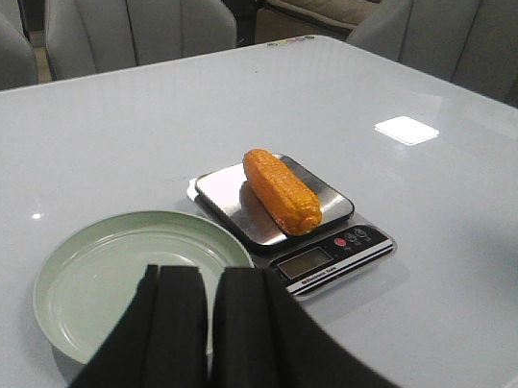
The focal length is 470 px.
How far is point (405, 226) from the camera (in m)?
0.545
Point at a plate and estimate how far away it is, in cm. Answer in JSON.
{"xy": [87, 279], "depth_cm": 44.6}
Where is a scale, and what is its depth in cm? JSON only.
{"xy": [346, 243], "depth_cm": 48.1}
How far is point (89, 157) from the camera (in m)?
0.651
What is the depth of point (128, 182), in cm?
60.3
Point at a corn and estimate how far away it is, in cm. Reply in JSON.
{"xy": [288, 200], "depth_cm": 45.3}
